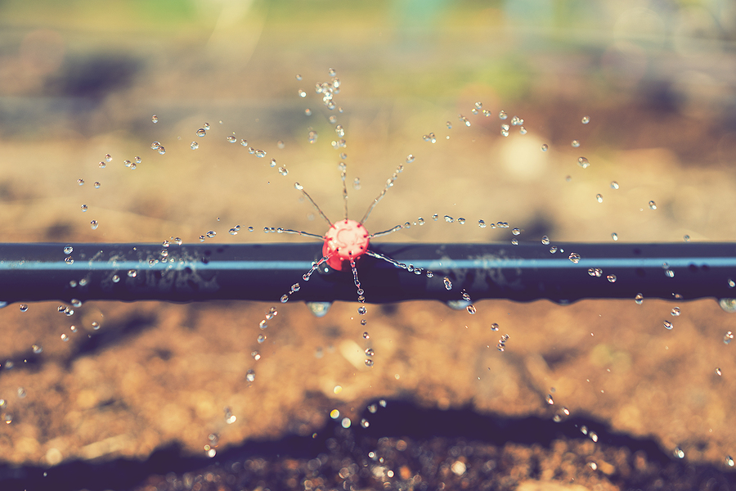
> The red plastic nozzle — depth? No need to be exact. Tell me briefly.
Depth: 0.17 m.
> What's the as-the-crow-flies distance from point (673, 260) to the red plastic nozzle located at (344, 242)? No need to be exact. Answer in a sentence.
I'd say 0.11 m.
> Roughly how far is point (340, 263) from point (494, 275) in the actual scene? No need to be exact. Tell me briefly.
Roughly 0.05 m.
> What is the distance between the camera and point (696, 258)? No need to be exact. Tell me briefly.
Depth: 0.17 m.
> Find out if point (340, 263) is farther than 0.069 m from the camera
yes
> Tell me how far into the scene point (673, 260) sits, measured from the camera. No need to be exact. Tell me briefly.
Roughly 0.17 m.
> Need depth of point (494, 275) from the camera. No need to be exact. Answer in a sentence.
It's 0.18 m away.
